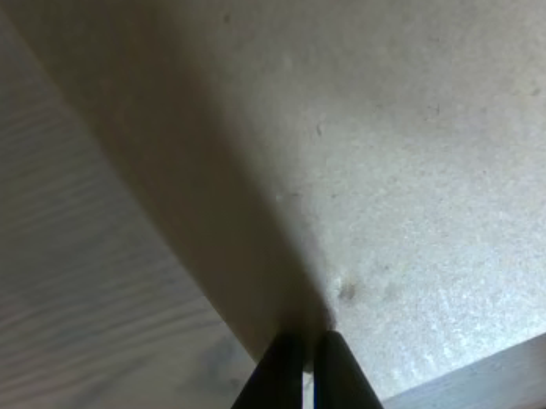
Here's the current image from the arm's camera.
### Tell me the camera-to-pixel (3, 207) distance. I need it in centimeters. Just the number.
20.0

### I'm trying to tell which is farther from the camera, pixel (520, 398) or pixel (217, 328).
pixel (520, 398)

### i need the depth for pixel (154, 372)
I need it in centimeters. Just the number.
26.5

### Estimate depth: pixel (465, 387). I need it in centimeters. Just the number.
31.7

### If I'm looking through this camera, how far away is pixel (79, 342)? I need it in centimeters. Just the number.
24.5

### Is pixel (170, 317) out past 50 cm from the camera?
nope

